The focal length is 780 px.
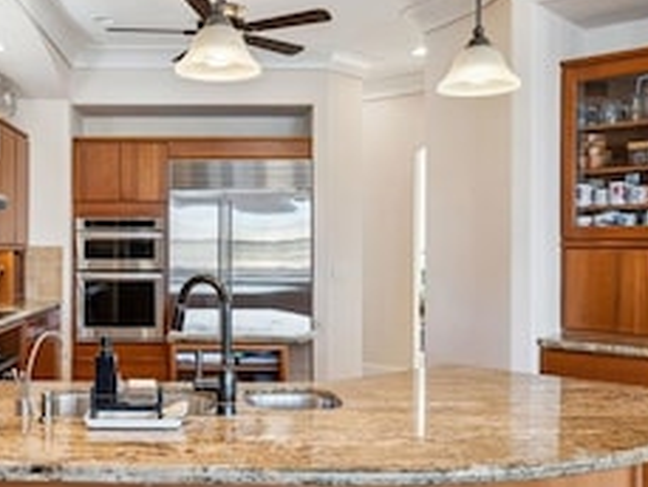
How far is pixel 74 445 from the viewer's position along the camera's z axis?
5.18ft

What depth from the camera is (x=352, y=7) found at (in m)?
5.30

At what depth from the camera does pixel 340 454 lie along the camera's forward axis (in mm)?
1600

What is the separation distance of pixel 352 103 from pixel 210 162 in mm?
1283

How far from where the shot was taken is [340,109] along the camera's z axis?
21.0ft

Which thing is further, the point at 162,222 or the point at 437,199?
the point at 162,222

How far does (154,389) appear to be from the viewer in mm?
2027

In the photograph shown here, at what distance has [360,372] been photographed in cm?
688

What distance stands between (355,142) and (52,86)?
2458 mm

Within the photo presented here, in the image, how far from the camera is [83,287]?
232 inches

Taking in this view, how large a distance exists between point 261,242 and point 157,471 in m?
4.73

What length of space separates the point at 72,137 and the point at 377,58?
256cm

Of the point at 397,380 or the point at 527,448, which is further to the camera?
the point at 397,380

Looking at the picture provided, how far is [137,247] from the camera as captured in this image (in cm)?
600

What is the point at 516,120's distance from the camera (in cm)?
402

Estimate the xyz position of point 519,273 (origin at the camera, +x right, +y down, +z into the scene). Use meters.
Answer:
(0.89, 0.14, 3.98)

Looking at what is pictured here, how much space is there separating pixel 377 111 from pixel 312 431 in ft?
19.8

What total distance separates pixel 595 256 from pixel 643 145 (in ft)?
1.84

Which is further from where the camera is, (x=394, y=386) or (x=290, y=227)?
(x=290, y=227)

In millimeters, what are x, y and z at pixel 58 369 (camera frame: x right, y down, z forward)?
(-1977, 933, 5526)

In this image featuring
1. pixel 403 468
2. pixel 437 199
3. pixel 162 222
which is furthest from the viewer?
pixel 162 222

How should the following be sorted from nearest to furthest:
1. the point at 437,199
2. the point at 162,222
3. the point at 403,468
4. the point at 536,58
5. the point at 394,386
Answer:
the point at 403,468 < the point at 394,386 < the point at 536,58 < the point at 437,199 < the point at 162,222

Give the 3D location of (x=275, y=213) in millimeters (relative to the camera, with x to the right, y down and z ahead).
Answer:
(-416, -232, 6188)
